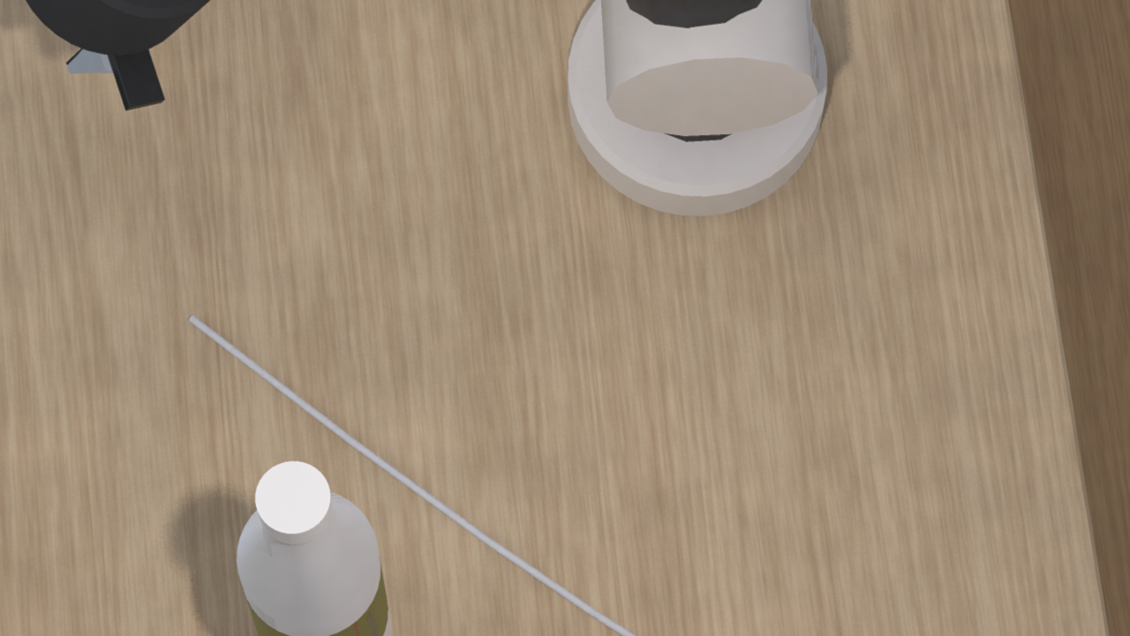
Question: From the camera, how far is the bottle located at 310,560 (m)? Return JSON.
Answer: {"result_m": 1.53}

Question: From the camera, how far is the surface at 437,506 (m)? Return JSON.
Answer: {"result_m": 1.73}

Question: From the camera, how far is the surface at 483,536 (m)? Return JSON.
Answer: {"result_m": 1.73}

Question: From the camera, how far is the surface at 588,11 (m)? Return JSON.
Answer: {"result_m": 1.78}

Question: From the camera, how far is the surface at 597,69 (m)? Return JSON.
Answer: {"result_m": 1.77}

